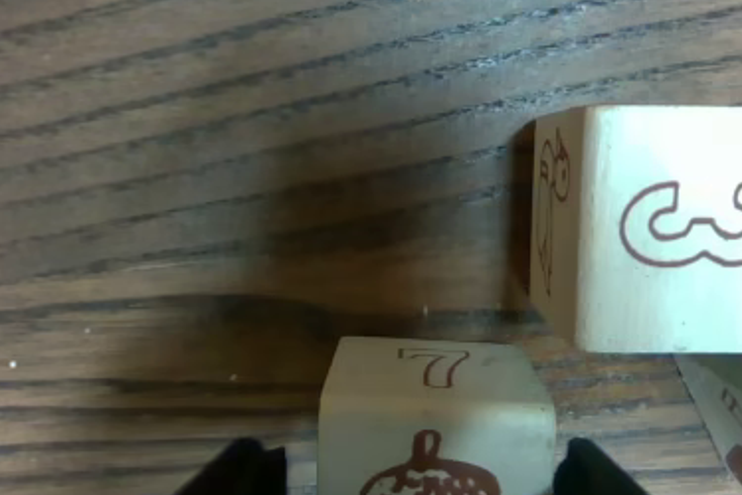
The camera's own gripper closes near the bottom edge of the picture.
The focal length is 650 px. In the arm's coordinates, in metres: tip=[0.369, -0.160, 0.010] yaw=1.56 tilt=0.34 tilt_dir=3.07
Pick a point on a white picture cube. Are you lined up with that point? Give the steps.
White picture cube: pixel (438, 408)
Where the gripper would land: (391, 476)
Error right in the picture ≈ 0.006 m
Error up in the picture ≈ 0.014 m
Picture right, in the arm's axes = (cos(yaw), sin(yaw)) = (cos(1.56), sin(1.56)) = (0.011, 1.000)
Picture up, in the arm's axes = (-sin(yaw), cos(yaw)) = (-1.000, 0.011)
Move = error right * picture right + error up * picture up = 0.006 * (0.011, 1.000) + 0.014 * (-1.000, 0.011) = (-0.014, 0.006) m
Target = tip + move = (0.369, -0.160) + (-0.014, 0.006) = (0.355, -0.154) m
Length of the move = sqrt((-0.014)^2 + 0.006^2) = 0.015 m
Lined up (within 0.02 m)? 0.015 < 0.02, so yes
